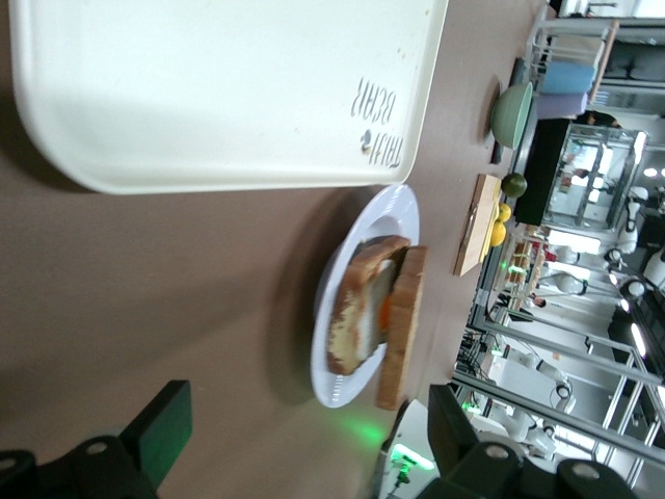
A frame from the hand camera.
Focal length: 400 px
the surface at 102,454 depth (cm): 10
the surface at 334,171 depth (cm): 32
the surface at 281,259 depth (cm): 29
